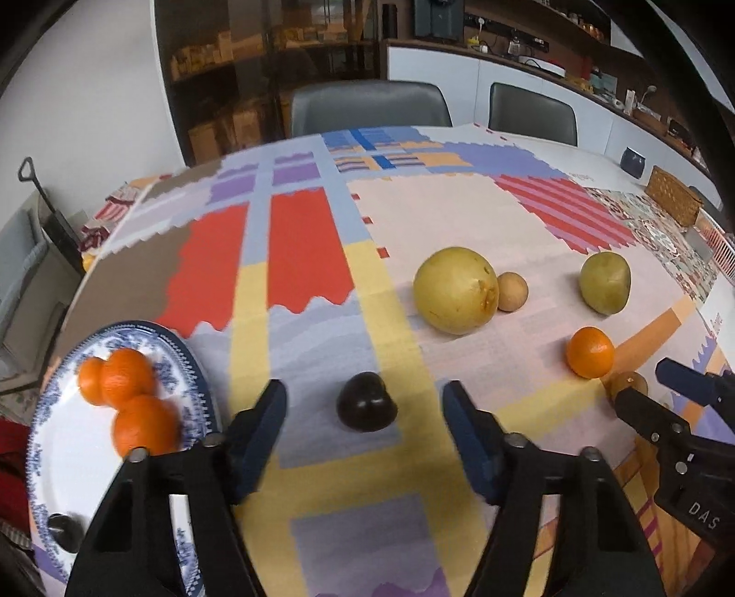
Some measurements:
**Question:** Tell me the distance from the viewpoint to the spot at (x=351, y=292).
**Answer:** 18.6 cm

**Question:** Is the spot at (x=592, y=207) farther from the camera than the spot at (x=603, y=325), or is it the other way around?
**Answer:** the spot at (x=592, y=207)

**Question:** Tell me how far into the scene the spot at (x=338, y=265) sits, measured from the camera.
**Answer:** 20.4 cm

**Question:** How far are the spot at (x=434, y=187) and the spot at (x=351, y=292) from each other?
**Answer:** 18.5 cm

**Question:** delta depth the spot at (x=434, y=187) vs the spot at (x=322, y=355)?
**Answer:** 13.2 cm

